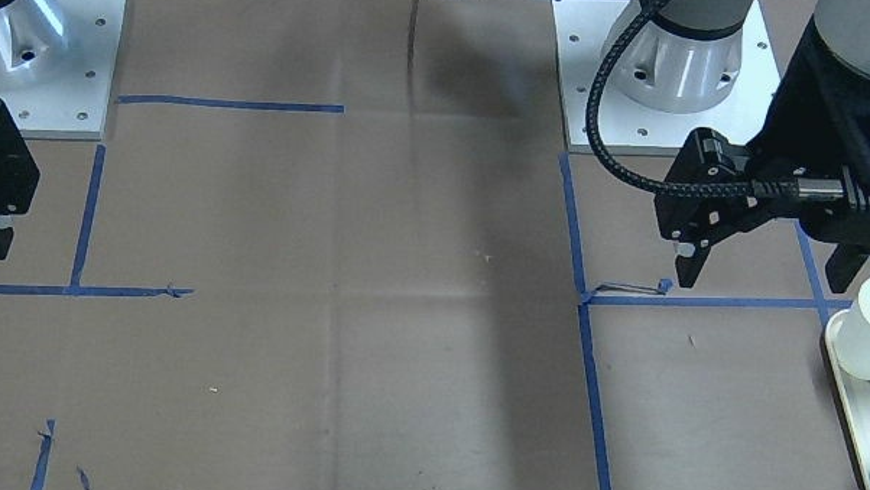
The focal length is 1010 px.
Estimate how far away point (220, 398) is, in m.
0.908
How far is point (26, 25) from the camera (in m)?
1.035
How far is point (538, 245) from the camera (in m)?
1.015
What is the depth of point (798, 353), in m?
0.966
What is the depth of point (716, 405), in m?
0.937
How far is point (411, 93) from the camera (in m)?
1.110
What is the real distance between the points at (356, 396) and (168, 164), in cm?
33.8
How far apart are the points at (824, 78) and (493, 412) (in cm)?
49.9
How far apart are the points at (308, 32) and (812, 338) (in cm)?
64.4
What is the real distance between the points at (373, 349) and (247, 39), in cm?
43.5
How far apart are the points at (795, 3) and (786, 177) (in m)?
0.828
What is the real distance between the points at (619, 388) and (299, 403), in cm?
29.6
